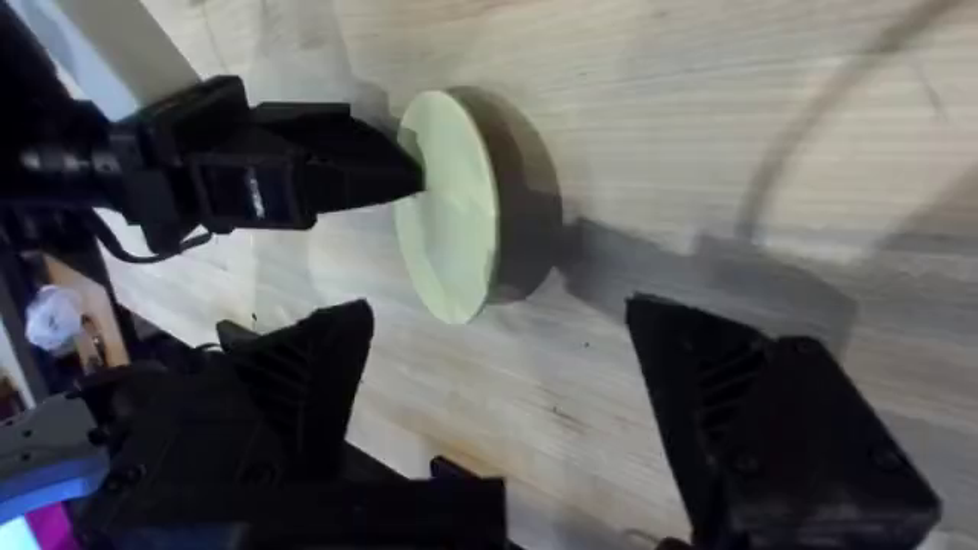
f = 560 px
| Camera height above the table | 20.4 cm. |
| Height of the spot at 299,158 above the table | 7.2 cm. |
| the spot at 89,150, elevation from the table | 13.0 cm. |
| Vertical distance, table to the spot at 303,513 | 17.8 cm. |
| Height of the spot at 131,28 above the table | 10.0 cm. |
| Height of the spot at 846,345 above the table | 0.0 cm. |
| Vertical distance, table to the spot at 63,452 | 17.3 cm. |
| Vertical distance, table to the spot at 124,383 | 12.1 cm. |
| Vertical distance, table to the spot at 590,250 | 0.0 cm. |
